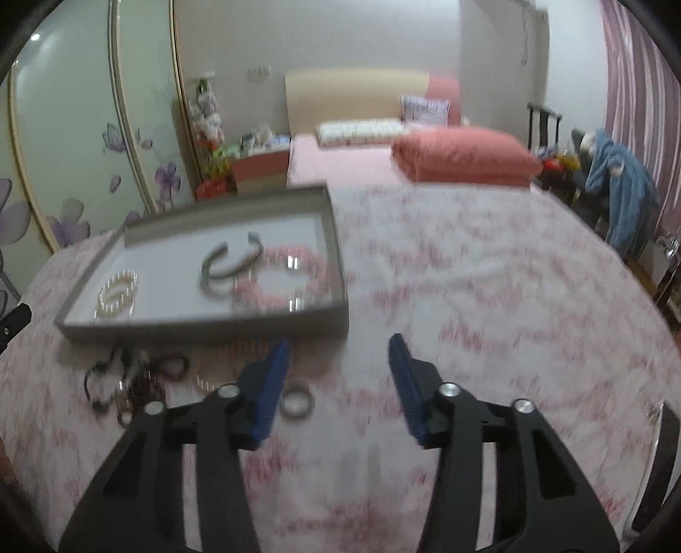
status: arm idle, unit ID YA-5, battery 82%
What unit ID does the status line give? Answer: The unit ID is YA-5.
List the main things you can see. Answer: Gripper fingers, a tray with bracelets and bands, small loops on a patterned surface, a bed with pillows and a quilt, sliding doors, a striped curtain, a blue garment
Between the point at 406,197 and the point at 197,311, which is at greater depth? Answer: the point at 406,197
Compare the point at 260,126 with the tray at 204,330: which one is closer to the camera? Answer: the tray at 204,330
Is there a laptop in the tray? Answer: No, there's no laptop in the tray.
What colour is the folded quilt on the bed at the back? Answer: Coral pink
